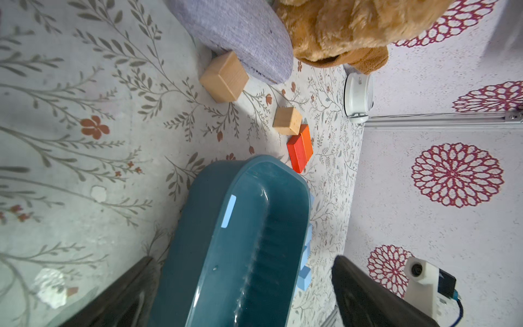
Gripper direction (vertical, image) to get away from the tan cube at (224, 78): down.
Of the brown plush toy at (340, 32) and the teal tray at (229, 274), the object farther from the gripper's fingertips is the brown plush toy.
Horizontal move in the image needed to bring the tan cube at (224, 78) to the brown plush toy at (340, 32): right.
